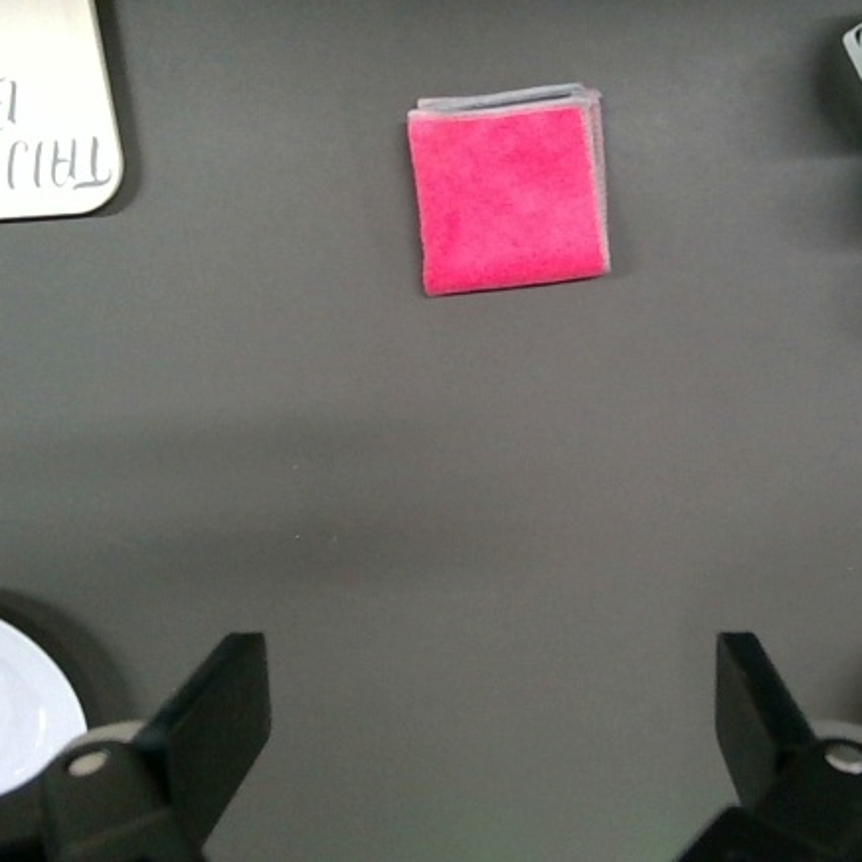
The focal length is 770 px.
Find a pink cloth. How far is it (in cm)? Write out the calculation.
Position in the image: (511, 198)
Opposite edges: (501, 95), (520, 286)
Size in the image = sqrt((520 - 501)^2 + (286 - 95)^2) = 192 px
True size ≈ 11.9 cm
Distance = focal length * true size / size in the image = 770 * 11.9 / 192 = 47.7 cm
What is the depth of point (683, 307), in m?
0.52
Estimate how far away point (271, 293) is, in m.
0.51
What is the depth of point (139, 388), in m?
0.52
